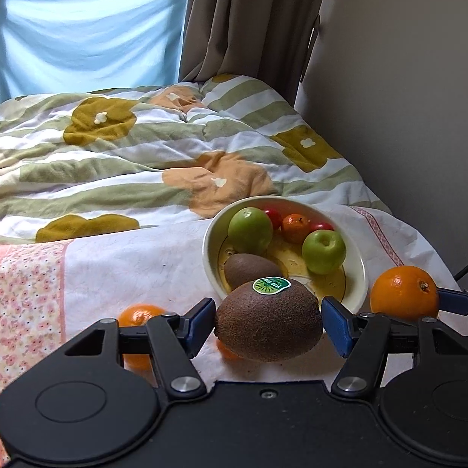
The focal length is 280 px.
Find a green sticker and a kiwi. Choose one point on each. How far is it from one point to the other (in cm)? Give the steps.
Green sticker: pixel (268, 284), depth: about 14.7 cm
Kiwi: pixel (259, 327), depth: about 13.1 cm
Difference in the image plane: about 1.9 cm
Depth difference = 14.7 - 13.1 = 1.6 cm
Total distance = sqrt(difference in the image plane^2 + depth difference^2) = sqrt(1.9^2 + 1.6^2) = 2.5 cm
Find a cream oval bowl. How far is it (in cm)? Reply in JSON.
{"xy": [356, 277], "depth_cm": 33.9}
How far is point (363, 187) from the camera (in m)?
0.762
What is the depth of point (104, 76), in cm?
103.2
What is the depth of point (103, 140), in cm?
68.5
